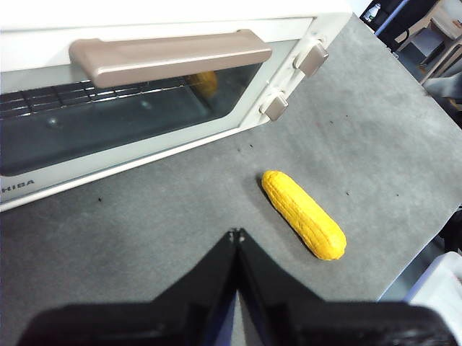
The overall length of the corn works out to five inches.
Relative to the camera, the corn sits at a depth of sixteen inches.
The oven door lies at roughly thirteen inches from the camera.
